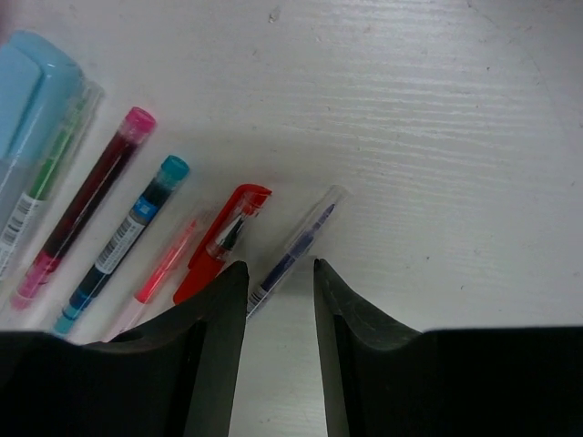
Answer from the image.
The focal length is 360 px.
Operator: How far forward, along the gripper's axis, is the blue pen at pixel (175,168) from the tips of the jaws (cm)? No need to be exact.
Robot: 2 centimeters
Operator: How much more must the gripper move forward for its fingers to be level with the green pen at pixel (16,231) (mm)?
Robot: 11 millimeters
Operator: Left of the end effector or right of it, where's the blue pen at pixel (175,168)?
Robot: left
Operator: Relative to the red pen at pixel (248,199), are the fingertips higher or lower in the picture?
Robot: lower
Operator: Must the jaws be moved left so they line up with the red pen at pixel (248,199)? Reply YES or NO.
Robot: YES
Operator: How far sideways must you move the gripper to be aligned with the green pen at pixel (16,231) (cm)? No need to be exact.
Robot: 11 centimeters left
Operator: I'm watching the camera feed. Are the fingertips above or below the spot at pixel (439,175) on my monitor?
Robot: below
